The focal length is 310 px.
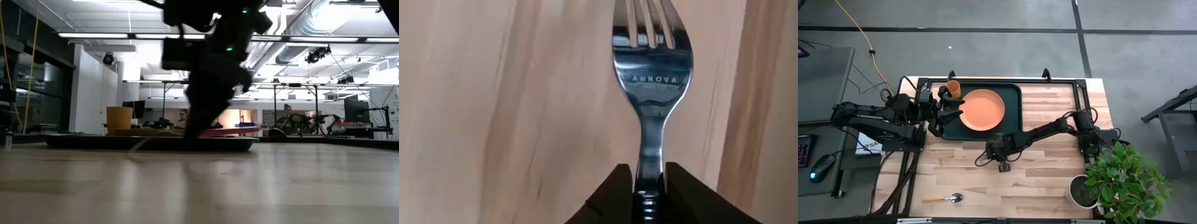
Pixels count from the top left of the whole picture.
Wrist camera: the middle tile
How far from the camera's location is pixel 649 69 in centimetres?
10.0

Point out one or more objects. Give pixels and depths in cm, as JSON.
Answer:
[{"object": "pink-handled fork", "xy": [653, 67], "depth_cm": 10.0}]

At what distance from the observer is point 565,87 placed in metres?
0.127

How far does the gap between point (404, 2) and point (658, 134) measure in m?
0.117

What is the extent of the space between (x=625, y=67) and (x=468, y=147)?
0.072 m

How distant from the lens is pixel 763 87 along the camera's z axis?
0.127 metres

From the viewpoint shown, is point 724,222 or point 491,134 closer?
point 724,222

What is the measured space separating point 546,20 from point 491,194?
7.5 centimetres

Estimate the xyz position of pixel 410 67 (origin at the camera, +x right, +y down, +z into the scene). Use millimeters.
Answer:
(-76, -18, 129)

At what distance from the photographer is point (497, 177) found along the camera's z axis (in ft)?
0.408

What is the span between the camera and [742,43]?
0.128 meters

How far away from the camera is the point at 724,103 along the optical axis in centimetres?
12.6

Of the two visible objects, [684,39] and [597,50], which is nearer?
[684,39]

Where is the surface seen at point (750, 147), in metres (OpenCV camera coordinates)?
(0.064, 0.015, 0.125)

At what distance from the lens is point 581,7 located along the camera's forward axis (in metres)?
0.130

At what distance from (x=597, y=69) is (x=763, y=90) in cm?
7.1

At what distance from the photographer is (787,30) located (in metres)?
0.129
